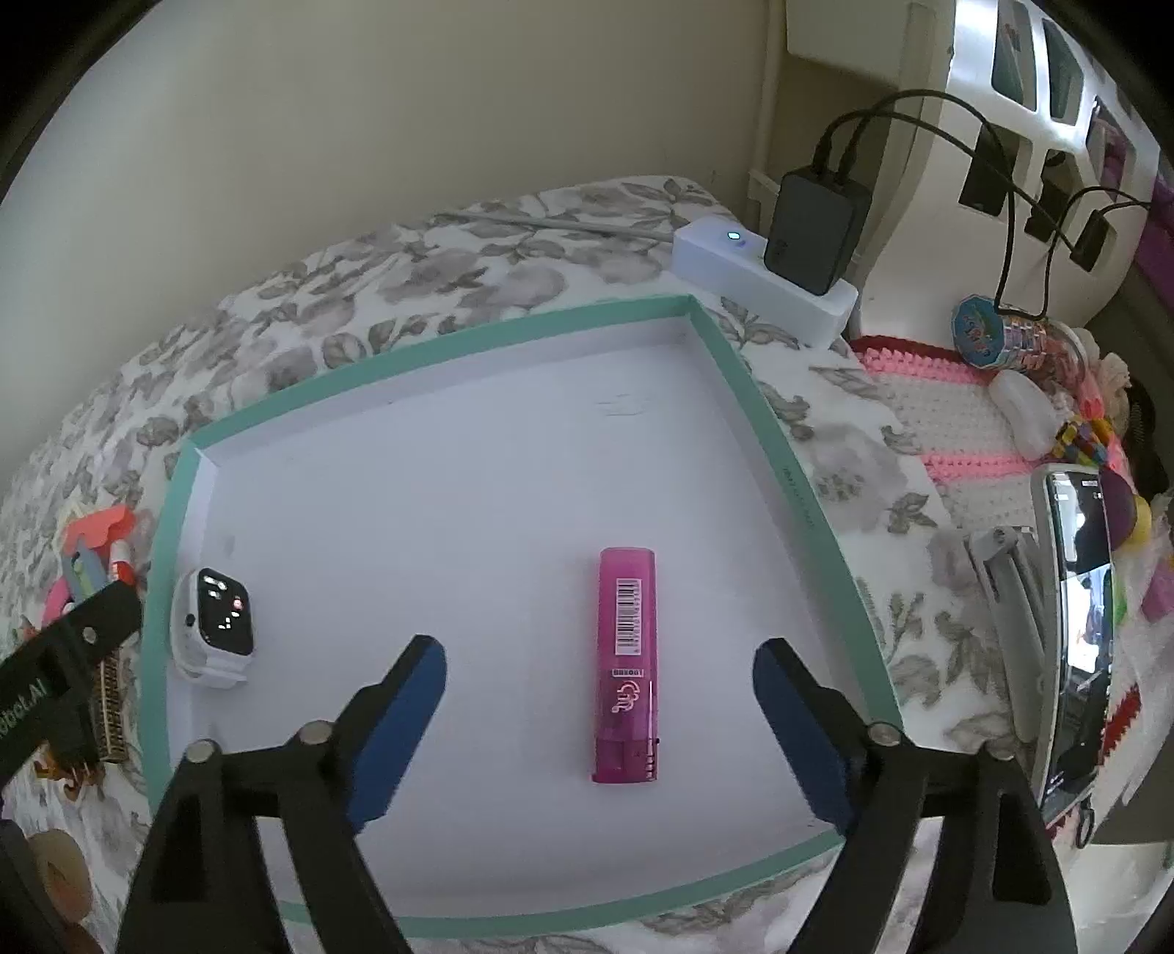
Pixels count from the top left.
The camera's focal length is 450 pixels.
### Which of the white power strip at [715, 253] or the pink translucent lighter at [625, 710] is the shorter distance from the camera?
The pink translucent lighter is closest.

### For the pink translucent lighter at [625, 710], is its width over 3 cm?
No

